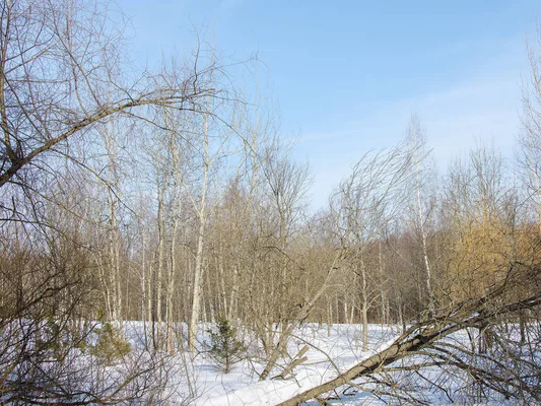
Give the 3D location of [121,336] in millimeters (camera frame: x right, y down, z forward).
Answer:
(-3423, 3068, 10114)

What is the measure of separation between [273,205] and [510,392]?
27.8ft

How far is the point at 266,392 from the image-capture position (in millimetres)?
6513

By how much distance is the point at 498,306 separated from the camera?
14.3 feet

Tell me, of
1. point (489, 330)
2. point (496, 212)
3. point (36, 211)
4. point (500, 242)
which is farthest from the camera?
point (496, 212)

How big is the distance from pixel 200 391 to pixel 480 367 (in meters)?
5.49

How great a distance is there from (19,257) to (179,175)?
22.4 ft

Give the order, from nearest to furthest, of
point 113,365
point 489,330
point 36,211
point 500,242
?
1. point 36,211
2. point 489,330
3. point 113,365
4. point 500,242

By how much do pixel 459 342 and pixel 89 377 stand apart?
429 centimetres

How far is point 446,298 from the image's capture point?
5.79m

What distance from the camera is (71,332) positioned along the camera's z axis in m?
4.82

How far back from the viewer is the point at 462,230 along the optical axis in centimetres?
1660

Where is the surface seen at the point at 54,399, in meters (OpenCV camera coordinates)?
(-2.03, 1.85, 4.16)

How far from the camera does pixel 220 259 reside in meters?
11.5

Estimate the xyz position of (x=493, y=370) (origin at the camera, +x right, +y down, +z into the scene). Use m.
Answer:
(2.26, 1.70, 4.33)

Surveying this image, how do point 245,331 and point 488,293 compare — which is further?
point 245,331

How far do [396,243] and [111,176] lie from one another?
66.1ft

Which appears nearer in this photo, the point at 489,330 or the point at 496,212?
the point at 489,330

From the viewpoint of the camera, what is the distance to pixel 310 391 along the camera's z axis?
17.5ft

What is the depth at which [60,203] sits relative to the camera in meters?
3.36

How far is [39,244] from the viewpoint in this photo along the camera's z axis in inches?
142

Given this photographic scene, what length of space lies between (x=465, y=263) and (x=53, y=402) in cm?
1048

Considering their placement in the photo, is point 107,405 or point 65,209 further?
point 107,405
